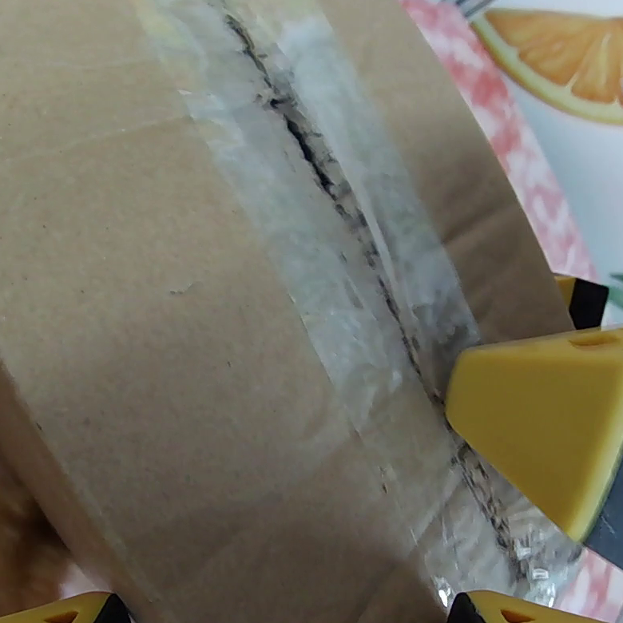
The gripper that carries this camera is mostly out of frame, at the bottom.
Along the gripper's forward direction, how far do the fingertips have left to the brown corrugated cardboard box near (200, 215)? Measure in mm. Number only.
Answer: 16
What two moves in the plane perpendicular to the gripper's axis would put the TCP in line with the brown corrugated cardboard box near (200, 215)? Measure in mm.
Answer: 7 to the left; 66 up
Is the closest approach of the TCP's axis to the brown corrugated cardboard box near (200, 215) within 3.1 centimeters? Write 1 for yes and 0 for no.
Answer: 0
